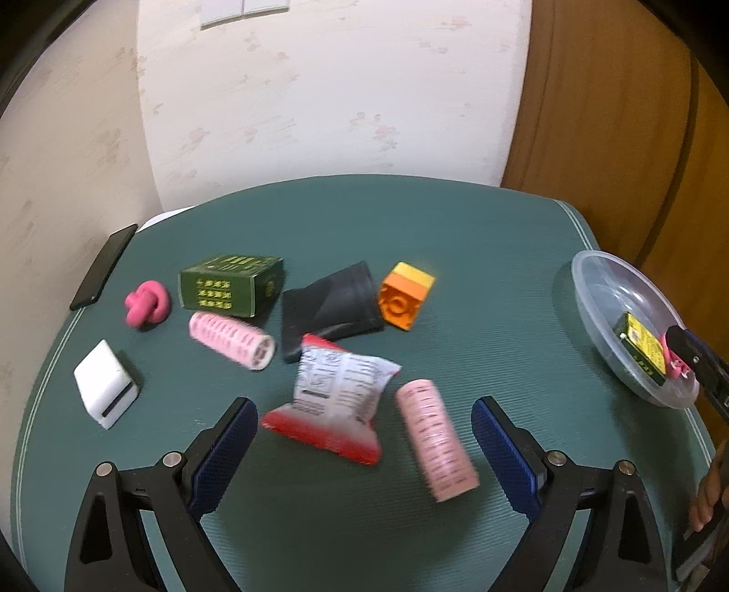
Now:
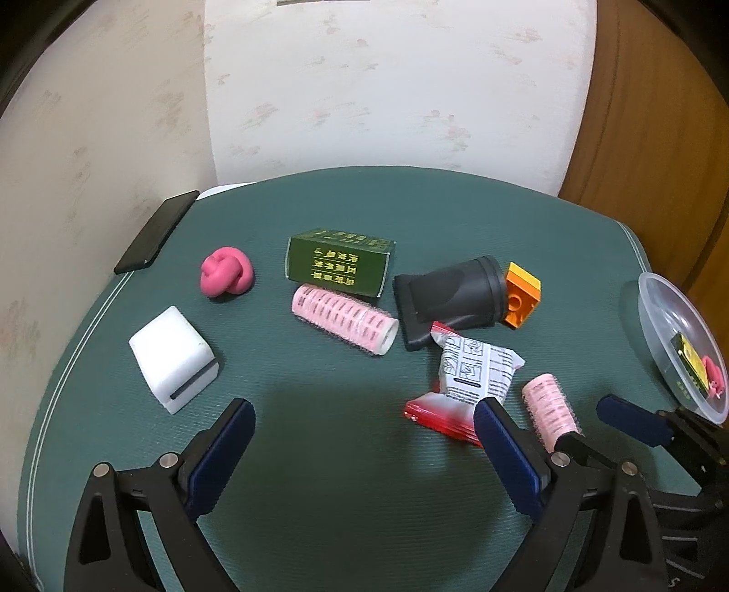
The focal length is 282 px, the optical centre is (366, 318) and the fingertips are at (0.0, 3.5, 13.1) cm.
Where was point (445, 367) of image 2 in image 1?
[297, 380]
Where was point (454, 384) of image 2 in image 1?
[302, 396]
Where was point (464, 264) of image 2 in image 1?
[336, 274]
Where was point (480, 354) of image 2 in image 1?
[337, 364]
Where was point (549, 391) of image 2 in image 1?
[419, 399]
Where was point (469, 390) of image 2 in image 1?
[316, 401]
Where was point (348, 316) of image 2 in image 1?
[227, 336]
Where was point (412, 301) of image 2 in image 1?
[290, 316]
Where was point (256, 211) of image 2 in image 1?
[179, 241]
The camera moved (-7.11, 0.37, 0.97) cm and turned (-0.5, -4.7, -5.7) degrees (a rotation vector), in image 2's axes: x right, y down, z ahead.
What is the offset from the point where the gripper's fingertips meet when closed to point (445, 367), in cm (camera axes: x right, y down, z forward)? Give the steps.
Same point in image 1: (297, 380)
Lens distortion: small
Corrected for the turn = (297, 380) rotated by (0.5, 4.7, 5.7) degrees = (316, 371)
Disparity in x = 316 - 445 = -129 px
Pixels from centre = 316 - 366 = -50 px
Depth = (focal length · move right - pixels from centre · move ahead) / disparity = (282 · (-7.11) - (-50) · 0.97) / (-129) = (-2005.02 - (-48.5)) / (-129) = -1956.52 / (-129) = 15.2 cm
Right of the camera ≈ 4.5 cm
Down from the camera ≈ 2.8 cm
From the fingertips = (right, down, depth) - fingertips = (4.5, 2.8, 15.2) - (0.0, 3.5, 13.1) = (4.5, -0.7, 2.1) cm
Between the fingers? no
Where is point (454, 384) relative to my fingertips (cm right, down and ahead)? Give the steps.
Same point in image 1: (302, 396)
Lens distortion: small
Corrected for the turn = (302, 396) rotated by (0.5, 4.7, 5.7) degrees = (319, 387)
Disparity in x = 319 - 454 = -135 px
Pixels from centre = 319 - 366 = -47 px
Depth = (focal length · move right - pixels from centre · move ahead) / disparity = (282 · (-7.11) - (-47) · 0.97) / (-135) = (-2005.02 - (-45.59)) / (-135) = -1959.43 / (-135) = 14.5 cm
Right of the camera ≈ 4.8 cm
Down from the camera ≈ 3.6 cm
From the fingertips = (right, down, depth) - fingertips = (4.8, 3.6, 14.5) - (0.0, 3.5, 13.1) = (4.8, 0.1, 1.4) cm
Between the fingers? maybe
